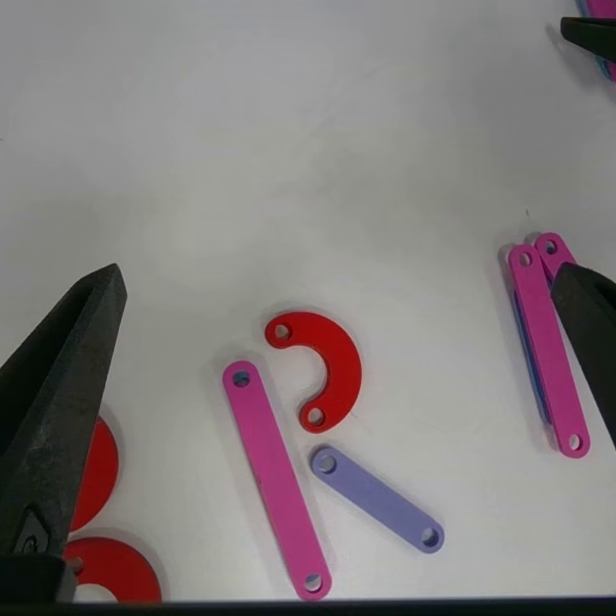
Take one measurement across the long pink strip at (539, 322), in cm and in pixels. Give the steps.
Physical span ≈ 12.9 cm
Edge pixels: (519, 245), (576, 457)
Apparent span = √((576 - 519)² + (457 - 245)²) = 220 px
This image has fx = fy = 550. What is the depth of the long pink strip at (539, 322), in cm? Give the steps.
Depth = focal length × physical span / apparent span = 550 × 12.9 / 220 = 32.2 cm
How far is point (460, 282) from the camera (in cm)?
33.6
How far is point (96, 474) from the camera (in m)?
0.279
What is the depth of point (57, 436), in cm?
8.7
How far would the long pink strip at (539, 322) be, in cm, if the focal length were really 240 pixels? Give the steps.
Depth = focal length × physical span / apparent span = 240 × 12.9 / 220 = 14.1 cm
